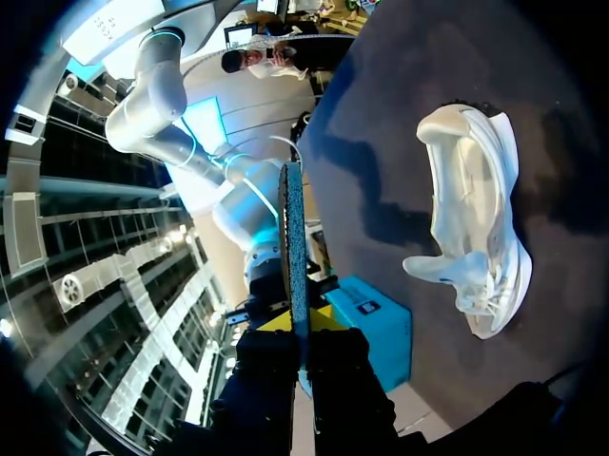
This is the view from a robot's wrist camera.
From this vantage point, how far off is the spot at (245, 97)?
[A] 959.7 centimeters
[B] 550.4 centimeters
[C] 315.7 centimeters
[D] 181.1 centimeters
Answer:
D
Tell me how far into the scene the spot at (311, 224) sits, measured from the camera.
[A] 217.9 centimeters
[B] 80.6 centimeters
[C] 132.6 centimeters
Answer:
A
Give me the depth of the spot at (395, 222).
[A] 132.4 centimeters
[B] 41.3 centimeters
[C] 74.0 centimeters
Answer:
B
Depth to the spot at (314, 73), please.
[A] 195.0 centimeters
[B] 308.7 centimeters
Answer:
A
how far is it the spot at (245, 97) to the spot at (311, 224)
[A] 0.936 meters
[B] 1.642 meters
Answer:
B
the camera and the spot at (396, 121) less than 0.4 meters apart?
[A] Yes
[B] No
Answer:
A
